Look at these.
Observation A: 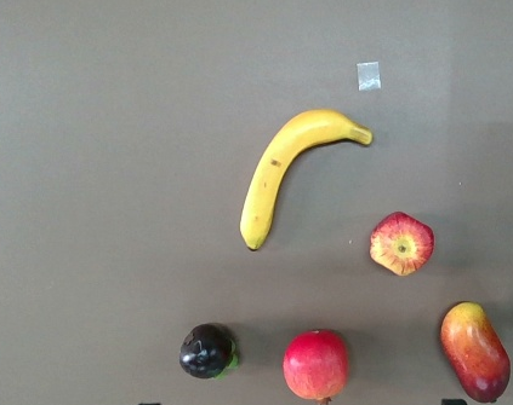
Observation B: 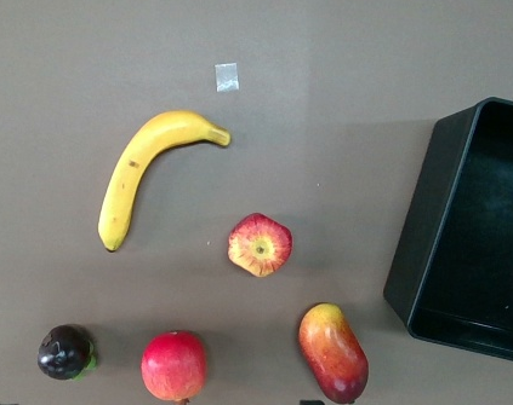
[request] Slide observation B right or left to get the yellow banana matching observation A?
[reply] right
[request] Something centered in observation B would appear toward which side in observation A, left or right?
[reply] right
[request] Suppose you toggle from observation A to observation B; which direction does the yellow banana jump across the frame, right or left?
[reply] left
